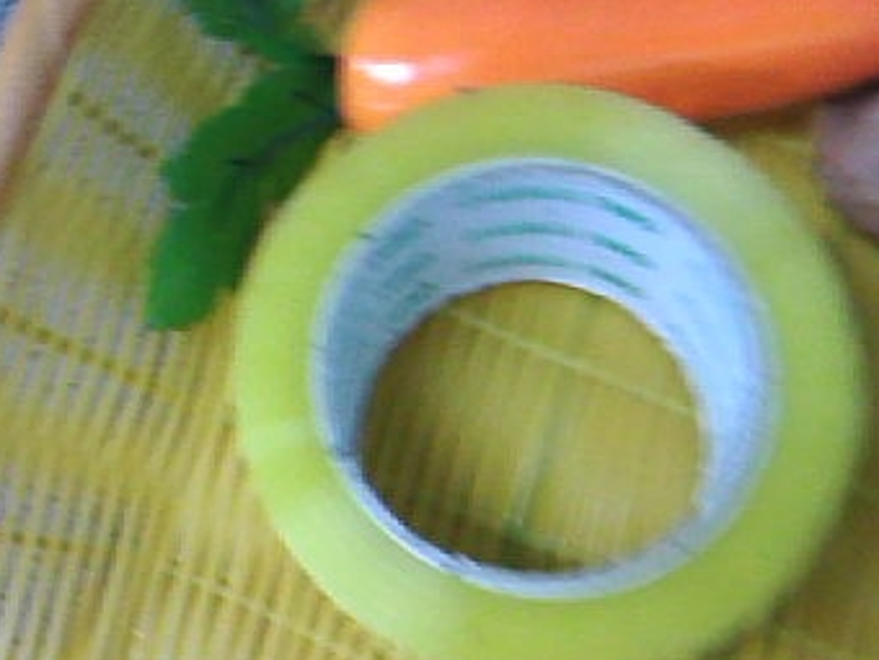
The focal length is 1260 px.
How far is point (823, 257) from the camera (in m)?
0.23
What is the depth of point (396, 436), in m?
0.28
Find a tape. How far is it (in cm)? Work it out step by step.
Pixel: (590, 192)
Endpoints: (274, 525), (820, 251)
Apparent span = sqrt((820 - 274)**2 + (525 - 251)**2) = 611 px
Physical span ~ 11.0 cm
Depth = focal length * physical span / apparent span = 1260 * 11.0 / 611 = 22.7 cm
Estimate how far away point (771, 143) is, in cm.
28.6
